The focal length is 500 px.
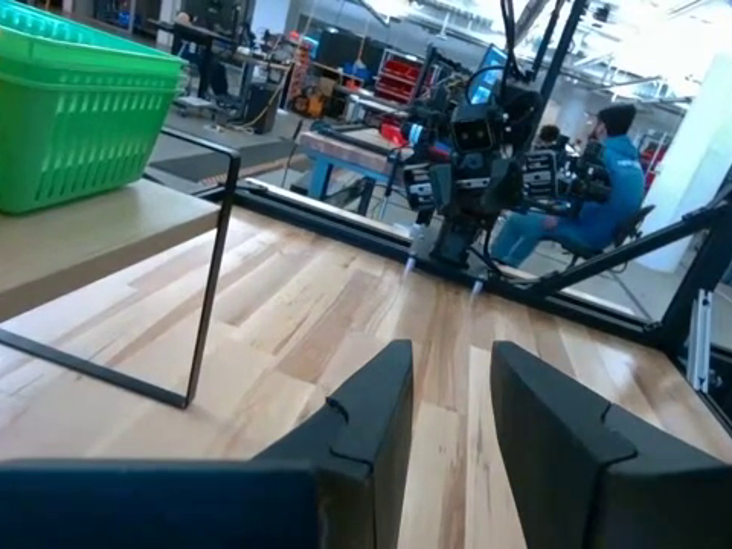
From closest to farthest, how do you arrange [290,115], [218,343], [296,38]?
1. [218,343]
2. [296,38]
3. [290,115]

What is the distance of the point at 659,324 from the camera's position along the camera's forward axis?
0.743m

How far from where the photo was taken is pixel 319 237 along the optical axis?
778 mm

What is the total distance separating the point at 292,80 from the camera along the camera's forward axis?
4.108 metres

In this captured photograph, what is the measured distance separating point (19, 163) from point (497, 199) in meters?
0.496

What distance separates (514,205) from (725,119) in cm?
414.4

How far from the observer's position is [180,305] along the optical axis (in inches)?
18.72

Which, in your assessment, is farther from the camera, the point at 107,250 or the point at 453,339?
the point at 453,339

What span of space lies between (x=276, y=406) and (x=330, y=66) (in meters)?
3.980

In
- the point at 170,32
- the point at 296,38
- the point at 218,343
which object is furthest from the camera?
the point at 296,38

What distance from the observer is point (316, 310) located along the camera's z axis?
54.5 centimetres

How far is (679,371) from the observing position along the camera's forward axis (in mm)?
675

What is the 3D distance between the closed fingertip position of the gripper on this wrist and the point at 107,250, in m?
0.165

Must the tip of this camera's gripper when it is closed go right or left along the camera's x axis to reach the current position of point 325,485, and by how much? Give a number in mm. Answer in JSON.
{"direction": "left", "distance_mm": 24}

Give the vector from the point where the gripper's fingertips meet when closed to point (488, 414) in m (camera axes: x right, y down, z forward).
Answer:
(0.092, 0.108, 0.334)

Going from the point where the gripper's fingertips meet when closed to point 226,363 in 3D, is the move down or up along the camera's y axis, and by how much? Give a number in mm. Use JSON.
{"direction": "down", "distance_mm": 53}

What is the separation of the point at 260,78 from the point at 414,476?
4.265m

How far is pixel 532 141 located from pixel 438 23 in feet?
11.539

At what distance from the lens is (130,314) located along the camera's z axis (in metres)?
0.440

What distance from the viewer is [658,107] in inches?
149.73

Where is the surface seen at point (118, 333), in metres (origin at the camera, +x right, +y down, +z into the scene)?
(-0.196, 0.047, 0.412)

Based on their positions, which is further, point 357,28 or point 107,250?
point 357,28

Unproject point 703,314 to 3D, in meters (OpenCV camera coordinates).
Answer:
(0.505, 0.061, 0.687)

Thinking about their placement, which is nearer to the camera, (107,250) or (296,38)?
(107,250)

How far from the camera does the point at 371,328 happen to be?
0.542 m

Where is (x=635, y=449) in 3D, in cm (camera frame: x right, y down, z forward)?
(3.4, 2.2, 5.8)

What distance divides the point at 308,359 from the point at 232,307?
10.3 centimetres
